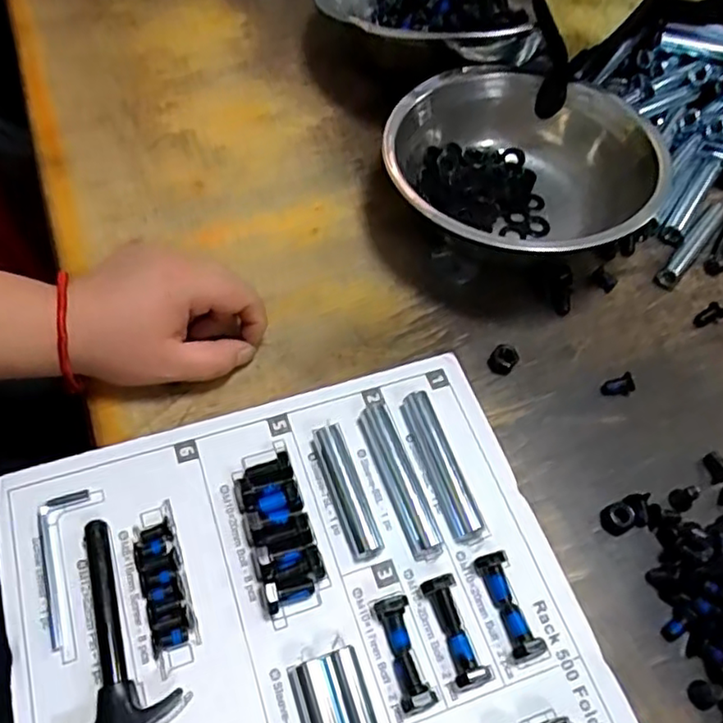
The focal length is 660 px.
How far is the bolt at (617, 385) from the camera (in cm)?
41.5
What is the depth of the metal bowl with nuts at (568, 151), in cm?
45.9
